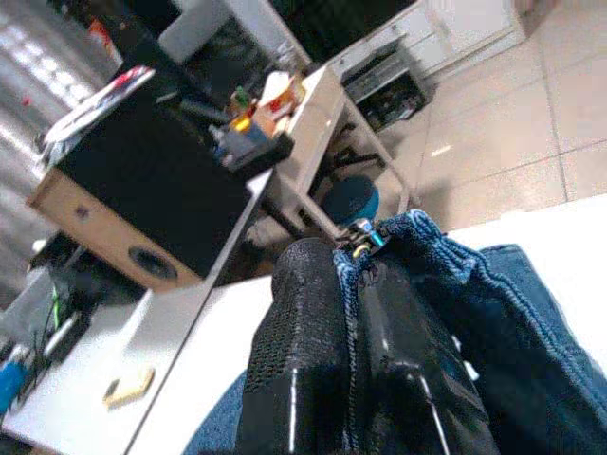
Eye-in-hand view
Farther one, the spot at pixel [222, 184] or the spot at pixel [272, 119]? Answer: The spot at pixel [272, 119].
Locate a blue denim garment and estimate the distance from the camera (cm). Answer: [454, 285], 8.4 cm
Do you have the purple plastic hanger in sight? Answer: No.
